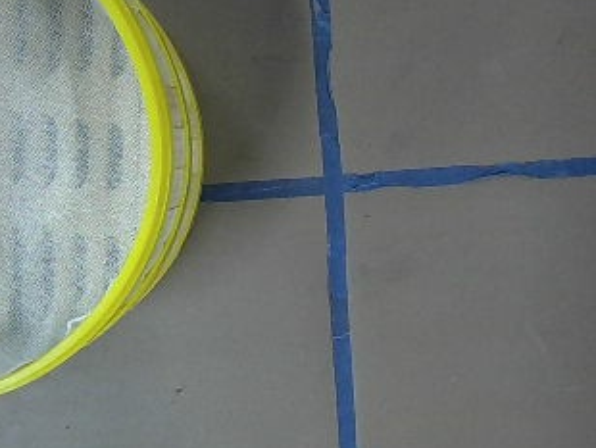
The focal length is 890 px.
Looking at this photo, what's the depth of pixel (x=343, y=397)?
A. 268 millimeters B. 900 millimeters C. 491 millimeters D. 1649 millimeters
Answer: C. 491 millimeters
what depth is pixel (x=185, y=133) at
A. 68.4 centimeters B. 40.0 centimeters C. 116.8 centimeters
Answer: B. 40.0 centimeters
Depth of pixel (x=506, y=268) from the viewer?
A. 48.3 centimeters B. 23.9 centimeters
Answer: A. 48.3 centimeters
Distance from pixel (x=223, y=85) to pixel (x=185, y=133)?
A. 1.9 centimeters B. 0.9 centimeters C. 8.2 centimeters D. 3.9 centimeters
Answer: C. 8.2 centimeters
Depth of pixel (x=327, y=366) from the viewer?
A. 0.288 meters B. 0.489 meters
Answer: B. 0.489 meters
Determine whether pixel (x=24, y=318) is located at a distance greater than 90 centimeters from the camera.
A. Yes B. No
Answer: B. No
